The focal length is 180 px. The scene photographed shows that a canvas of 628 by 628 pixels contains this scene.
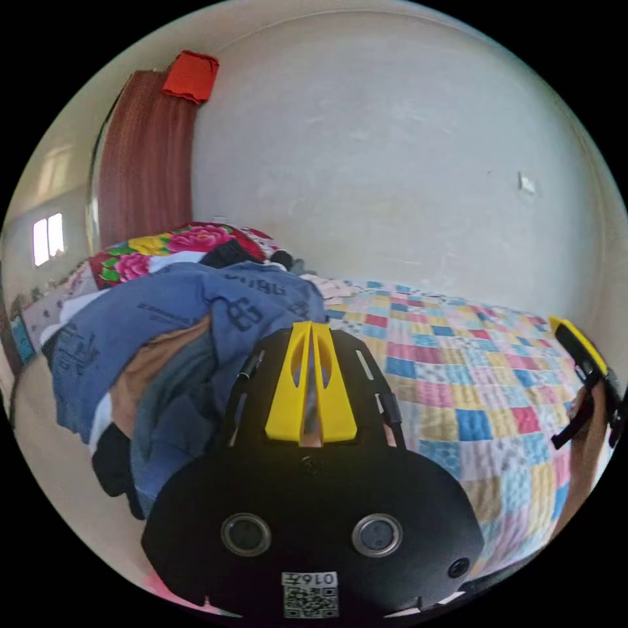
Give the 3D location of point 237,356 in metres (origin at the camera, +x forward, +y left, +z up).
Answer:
(0.267, 0.124, -0.057)

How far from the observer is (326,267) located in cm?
92.1

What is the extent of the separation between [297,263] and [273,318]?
1.634 feet

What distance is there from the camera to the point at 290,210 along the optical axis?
839 mm

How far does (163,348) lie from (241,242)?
604 mm

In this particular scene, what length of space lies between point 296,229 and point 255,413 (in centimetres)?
95.7

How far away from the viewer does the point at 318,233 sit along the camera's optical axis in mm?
853

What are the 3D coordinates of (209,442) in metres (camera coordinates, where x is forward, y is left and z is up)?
(0.142, 0.109, -0.123)

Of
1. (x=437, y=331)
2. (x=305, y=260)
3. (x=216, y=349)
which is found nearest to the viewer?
(x=216, y=349)

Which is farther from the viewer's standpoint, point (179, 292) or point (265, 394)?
point (179, 292)

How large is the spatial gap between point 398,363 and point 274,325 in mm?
281

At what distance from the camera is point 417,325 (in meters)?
0.541

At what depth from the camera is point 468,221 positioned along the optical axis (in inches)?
22.54

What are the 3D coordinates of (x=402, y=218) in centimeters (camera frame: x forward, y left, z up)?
(68.8, -37.5, 44.7)

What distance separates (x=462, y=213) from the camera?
569mm

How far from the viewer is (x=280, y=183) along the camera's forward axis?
2.571 feet

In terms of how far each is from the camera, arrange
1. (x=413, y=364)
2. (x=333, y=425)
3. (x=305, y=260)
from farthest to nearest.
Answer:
(x=305, y=260) → (x=413, y=364) → (x=333, y=425)

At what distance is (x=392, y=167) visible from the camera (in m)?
0.594

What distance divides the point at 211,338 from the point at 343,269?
2.457 ft

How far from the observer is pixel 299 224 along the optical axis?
86.0cm

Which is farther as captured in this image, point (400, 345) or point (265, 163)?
point (265, 163)

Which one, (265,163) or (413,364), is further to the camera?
(265,163)

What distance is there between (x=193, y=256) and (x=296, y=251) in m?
0.531
